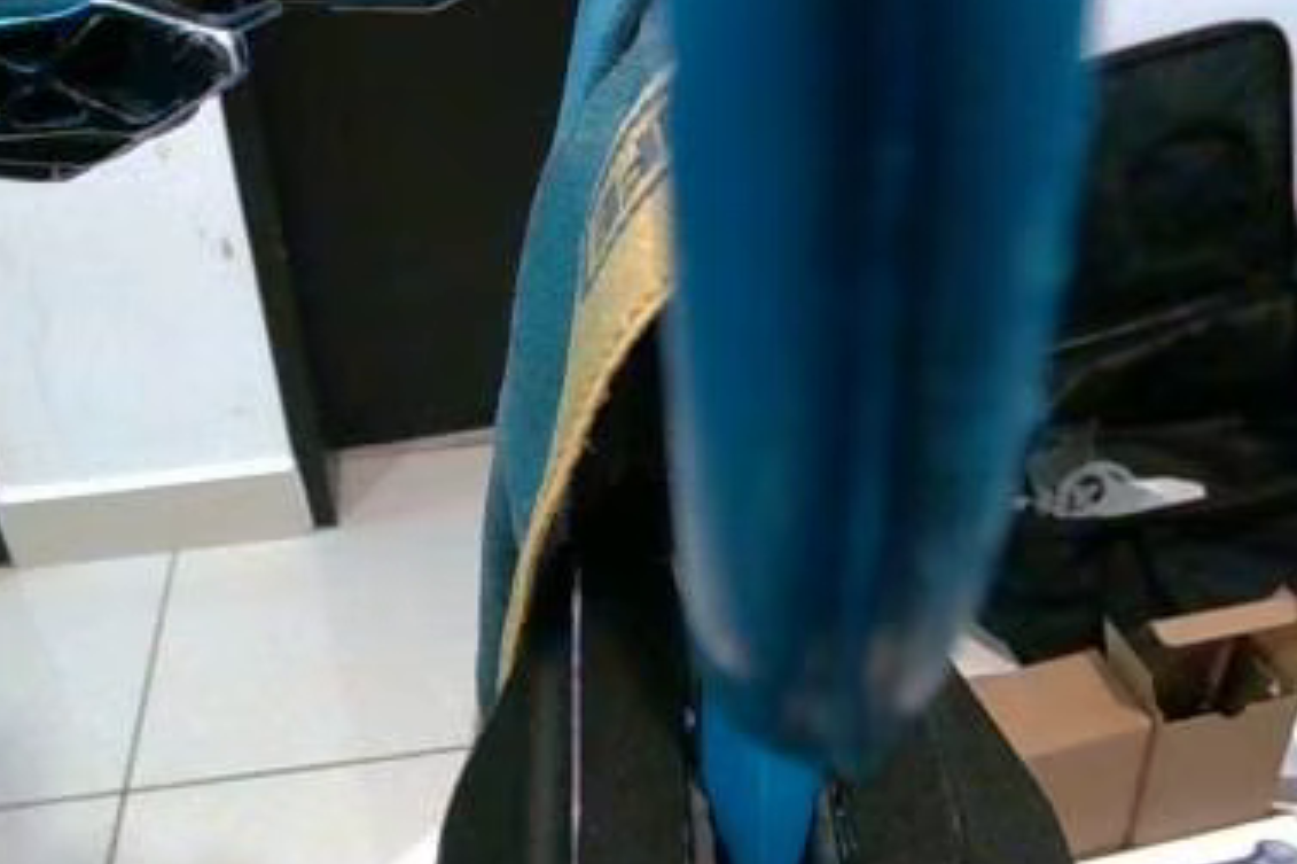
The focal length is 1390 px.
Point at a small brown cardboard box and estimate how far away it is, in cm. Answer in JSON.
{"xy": [1061, 710], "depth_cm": 99.7}
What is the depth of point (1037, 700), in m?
1.007
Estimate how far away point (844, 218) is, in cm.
6.1
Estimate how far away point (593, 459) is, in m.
0.082
